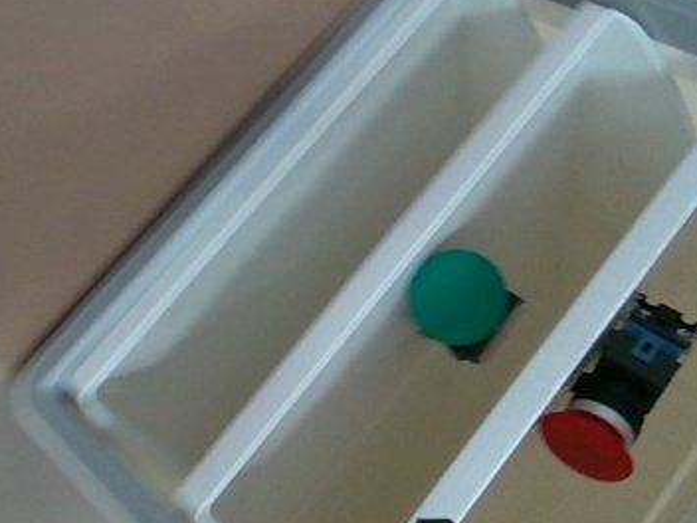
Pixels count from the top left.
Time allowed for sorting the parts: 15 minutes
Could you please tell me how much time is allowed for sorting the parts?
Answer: 15 minutes
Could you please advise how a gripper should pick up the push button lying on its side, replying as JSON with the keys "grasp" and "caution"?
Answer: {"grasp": "Close the jaws gently on either side of the dark body behind the cap", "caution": "Avoid pressing the cap or bumping the nearby divider"}
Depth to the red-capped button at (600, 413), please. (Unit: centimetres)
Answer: 30.1
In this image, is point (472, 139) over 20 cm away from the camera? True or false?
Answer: True
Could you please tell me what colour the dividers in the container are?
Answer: White
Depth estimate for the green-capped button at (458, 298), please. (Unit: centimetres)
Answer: 29.6
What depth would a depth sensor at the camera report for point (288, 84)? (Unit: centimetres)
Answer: 31.5
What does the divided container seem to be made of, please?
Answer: It seems to be made of plastic.
